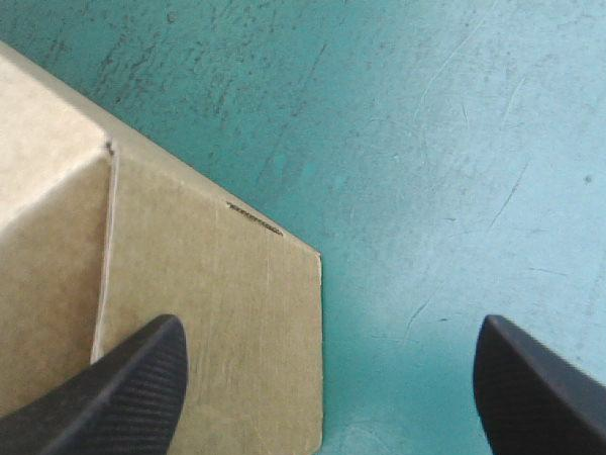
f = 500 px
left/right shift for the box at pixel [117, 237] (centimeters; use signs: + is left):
4.8
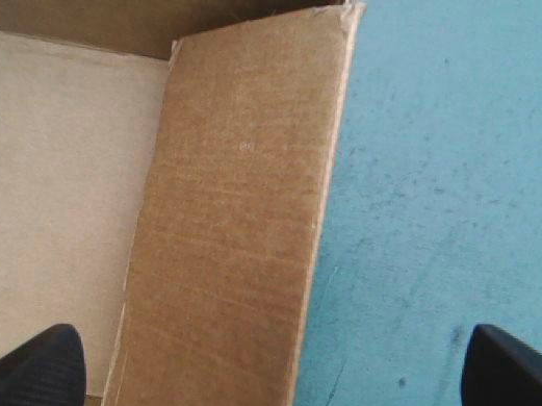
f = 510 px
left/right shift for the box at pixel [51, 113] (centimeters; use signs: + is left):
11.3
